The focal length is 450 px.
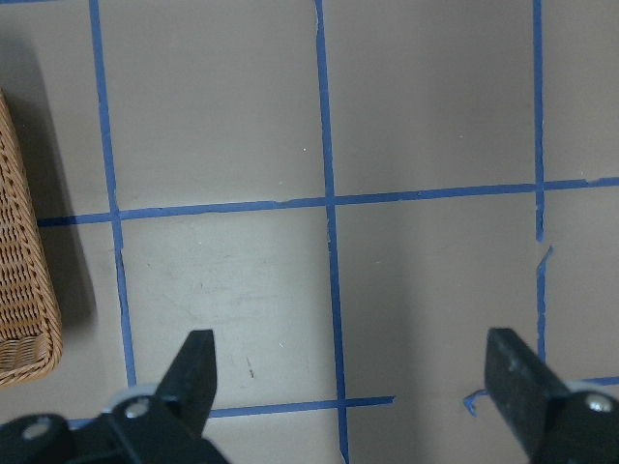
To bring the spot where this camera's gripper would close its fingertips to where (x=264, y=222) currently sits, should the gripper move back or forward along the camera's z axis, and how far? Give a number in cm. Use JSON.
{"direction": "forward", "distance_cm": 34.4}

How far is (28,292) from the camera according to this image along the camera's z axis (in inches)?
18.73

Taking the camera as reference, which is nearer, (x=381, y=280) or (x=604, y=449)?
(x=604, y=449)

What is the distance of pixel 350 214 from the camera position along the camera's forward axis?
1.660 feet

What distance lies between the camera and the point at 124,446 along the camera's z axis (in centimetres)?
8.8

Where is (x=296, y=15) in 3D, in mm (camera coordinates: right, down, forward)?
(-22, -229, 482)

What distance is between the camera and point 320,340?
1.705 feet

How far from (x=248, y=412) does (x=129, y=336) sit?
0.529 feet

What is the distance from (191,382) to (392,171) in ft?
1.36

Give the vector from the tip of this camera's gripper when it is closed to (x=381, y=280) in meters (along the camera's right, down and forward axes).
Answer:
(0.062, 0.019, 0.356)

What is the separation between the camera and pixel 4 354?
468mm

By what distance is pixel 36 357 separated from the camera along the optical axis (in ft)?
1.49

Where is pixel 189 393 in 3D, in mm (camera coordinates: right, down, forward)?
(-33, 42, 117)

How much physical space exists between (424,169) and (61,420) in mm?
456

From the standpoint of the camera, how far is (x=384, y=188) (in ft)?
1.66

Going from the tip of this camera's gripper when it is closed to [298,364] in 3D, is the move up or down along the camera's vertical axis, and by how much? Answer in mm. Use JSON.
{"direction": "down", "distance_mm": 117}

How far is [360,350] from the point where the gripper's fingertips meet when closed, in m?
0.38

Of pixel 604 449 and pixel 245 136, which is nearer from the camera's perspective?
pixel 604 449

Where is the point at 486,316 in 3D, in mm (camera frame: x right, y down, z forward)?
(195, 100, 524)

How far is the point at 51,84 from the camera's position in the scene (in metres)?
0.48

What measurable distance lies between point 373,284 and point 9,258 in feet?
1.28

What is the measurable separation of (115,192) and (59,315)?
0.14m

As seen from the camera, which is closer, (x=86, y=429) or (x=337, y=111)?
(x=86, y=429)

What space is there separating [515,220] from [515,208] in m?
0.01

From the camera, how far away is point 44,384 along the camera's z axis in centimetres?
51.3
